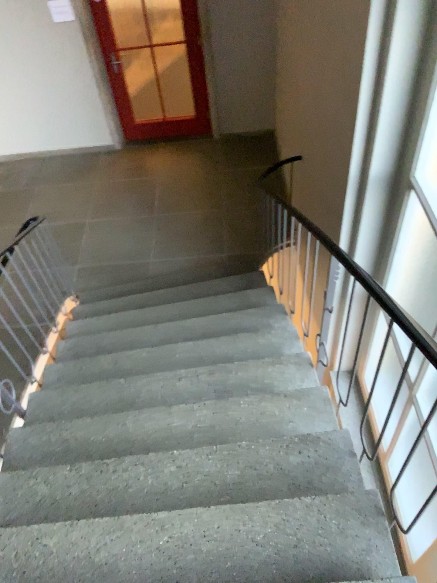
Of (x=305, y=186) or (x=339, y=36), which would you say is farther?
(x=305, y=186)

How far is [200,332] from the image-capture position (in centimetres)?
330

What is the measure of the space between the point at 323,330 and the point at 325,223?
70cm

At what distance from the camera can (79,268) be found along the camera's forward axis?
182 inches

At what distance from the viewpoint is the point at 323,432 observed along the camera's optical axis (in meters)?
2.22

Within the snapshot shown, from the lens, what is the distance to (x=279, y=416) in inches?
92.7

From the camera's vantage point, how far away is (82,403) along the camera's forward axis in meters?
2.68

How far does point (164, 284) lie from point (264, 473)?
2.44 m

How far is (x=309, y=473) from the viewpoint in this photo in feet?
6.51

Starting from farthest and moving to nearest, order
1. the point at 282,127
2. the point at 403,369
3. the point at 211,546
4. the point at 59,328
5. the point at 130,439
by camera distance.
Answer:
the point at 282,127, the point at 59,328, the point at 130,439, the point at 211,546, the point at 403,369

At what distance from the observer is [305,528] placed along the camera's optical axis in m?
1.71

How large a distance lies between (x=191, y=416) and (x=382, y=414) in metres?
1.08

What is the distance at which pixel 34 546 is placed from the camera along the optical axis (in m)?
1.77

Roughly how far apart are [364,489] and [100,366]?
69.1 inches

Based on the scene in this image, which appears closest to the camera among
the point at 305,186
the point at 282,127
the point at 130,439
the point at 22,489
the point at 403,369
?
the point at 403,369

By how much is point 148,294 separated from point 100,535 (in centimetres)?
245

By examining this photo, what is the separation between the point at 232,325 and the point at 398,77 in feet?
6.05

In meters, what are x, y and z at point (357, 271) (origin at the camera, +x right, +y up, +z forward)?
(0.63, 0.06, 2.19)

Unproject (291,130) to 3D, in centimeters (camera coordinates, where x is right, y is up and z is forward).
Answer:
(64, 136, 426)

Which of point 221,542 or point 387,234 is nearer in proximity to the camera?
point 221,542

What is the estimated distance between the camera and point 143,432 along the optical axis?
2.35m

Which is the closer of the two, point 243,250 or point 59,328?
point 59,328

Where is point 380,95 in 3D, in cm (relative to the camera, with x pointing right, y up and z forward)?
(71, 83, 213)
